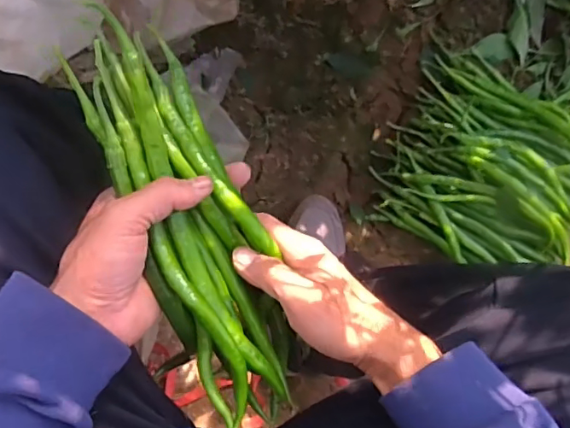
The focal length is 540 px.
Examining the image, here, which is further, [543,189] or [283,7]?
[283,7]

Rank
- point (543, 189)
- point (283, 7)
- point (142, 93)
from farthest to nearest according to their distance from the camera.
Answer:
point (283, 7) > point (543, 189) > point (142, 93)

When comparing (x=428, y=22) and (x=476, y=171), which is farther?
(x=428, y=22)

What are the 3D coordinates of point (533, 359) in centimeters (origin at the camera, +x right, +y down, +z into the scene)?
(17.6, 10.5, 39.3)

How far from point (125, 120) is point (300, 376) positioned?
521 millimetres

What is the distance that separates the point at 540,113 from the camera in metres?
0.87

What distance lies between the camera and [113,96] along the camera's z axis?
1.117 ft

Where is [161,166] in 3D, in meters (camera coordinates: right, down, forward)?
(-0.081, -0.030, 0.350)

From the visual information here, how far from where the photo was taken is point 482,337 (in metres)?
0.43

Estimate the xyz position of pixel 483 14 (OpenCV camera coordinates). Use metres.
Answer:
(0.312, -0.312, 0.945)

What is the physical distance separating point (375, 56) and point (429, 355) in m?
0.63

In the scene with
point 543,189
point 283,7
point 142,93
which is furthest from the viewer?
point 283,7

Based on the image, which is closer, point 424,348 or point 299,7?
point 424,348

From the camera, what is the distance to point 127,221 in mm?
317

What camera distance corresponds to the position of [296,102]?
2.780 ft

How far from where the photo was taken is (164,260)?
0.35 metres

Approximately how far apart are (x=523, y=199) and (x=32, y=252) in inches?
26.75

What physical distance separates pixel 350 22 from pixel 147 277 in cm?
63.1

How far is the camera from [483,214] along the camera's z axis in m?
0.82

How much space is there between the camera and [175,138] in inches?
14.25

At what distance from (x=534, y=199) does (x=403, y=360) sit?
0.52 m

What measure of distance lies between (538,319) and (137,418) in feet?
1.01

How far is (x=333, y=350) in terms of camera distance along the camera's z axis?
35.9 centimetres
